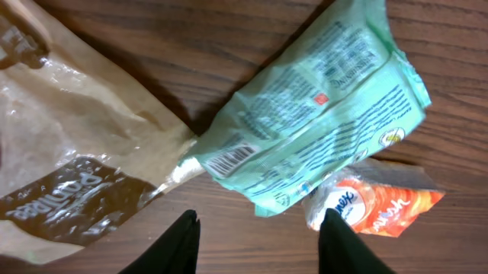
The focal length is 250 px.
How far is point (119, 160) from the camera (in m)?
0.133
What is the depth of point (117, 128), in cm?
12.7
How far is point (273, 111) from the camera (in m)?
0.120
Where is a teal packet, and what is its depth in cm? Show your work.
Position in the image: (332, 103)
Edges: (237, 191), (396, 45)
Size in the image = √((396 − 237)² + (191 − 45)²) = 216 px
True size ≈ 10.8 cm
Depth = focal length × true size / size in the image = 250 × 10.8 / 216 = 12.5 cm
